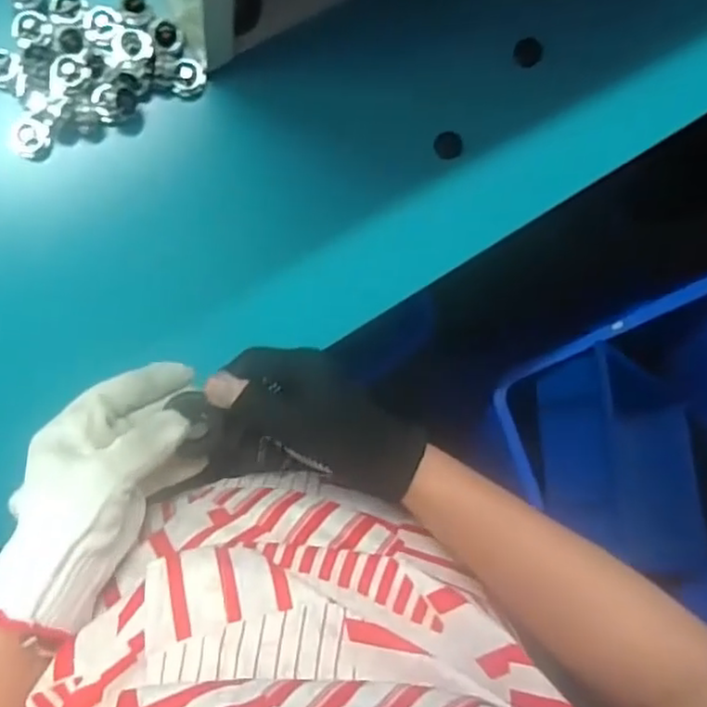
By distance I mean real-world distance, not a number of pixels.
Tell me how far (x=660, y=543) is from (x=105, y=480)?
1.221 meters

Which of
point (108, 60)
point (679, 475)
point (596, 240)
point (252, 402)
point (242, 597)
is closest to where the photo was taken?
point (242, 597)

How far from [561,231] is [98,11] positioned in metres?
1.875

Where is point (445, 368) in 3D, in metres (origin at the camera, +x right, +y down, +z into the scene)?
(0.319, 0.055, 2.419)

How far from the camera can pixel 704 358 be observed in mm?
1320

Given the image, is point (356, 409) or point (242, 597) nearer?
point (242, 597)

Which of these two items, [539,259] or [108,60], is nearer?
[108,60]

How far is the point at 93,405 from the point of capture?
358mm

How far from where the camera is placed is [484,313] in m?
2.343

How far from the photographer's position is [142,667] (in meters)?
0.291

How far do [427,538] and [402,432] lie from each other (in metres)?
0.067

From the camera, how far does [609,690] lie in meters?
0.373

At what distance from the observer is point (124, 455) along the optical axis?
0.341 meters

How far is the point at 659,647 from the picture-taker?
0.360 metres

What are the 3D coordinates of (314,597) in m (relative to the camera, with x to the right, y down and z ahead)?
(-0.019, 0.115, 0.310)

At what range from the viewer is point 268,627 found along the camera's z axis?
30.5 centimetres

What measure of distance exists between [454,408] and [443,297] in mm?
389

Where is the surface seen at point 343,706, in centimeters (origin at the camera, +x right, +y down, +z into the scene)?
(-0.4, 13.2, 24.7)

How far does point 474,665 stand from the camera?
0.327 meters

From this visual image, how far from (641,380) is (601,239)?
103.5 centimetres

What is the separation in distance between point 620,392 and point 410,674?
100.8 cm

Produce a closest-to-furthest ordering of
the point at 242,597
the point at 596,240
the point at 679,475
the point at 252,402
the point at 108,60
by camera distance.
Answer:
1. the point at 242,597
2. the point at 252,402
3. the point at 108,60
4. the point at 679,475
5. the point at 596,240

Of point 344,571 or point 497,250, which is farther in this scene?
point 497,250
